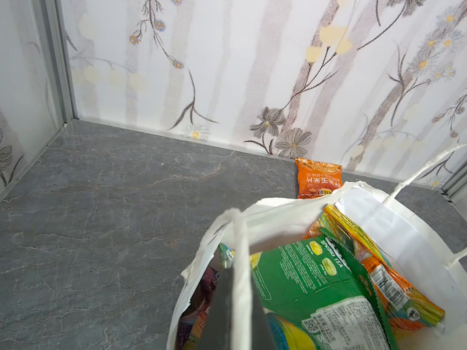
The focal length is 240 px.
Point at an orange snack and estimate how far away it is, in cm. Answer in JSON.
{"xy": [318, 174], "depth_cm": 61.4}
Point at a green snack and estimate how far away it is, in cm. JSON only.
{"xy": [326, 313], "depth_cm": 20.3}
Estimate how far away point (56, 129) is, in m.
0.565
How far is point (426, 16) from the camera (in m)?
0.528
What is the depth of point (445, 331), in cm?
19.8
